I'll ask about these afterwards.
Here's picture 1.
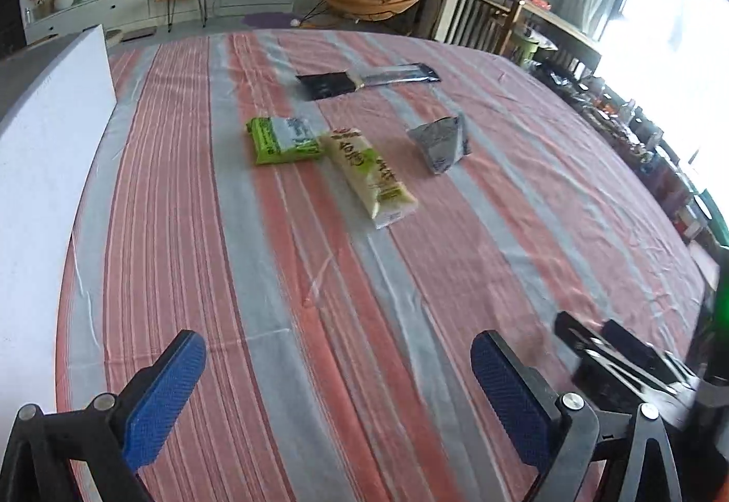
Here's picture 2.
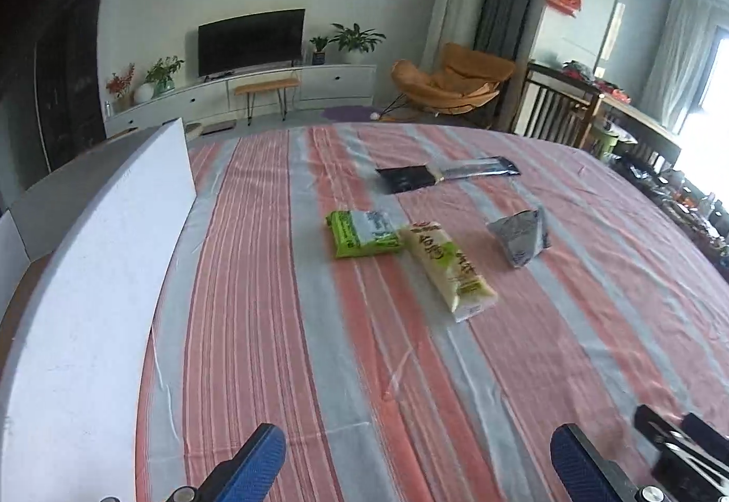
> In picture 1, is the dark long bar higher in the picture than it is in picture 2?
yes
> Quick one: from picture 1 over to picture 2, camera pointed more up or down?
up
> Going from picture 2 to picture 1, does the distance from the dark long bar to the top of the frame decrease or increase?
decrease
